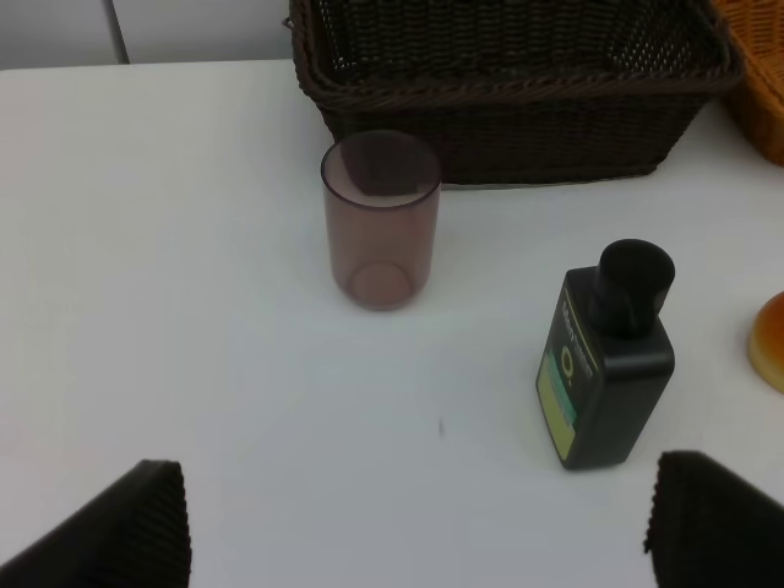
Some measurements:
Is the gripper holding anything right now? No, the gripper's fingers are apart with nothing between them.
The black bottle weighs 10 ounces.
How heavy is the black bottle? 10 ounces
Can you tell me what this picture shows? A white tabletop holds a translucent purplish cup, a black bottle with a label, a dark woven basket and, at the right edge, part of a round orange-brown item and part of an orange woven item, with two dark gripper fingers in the foreground.
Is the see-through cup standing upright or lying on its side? The cup is standing upright.
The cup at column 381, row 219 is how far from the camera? about 403 millimeters
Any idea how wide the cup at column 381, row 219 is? about 63 millimeters
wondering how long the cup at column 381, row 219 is about 110 millimeters
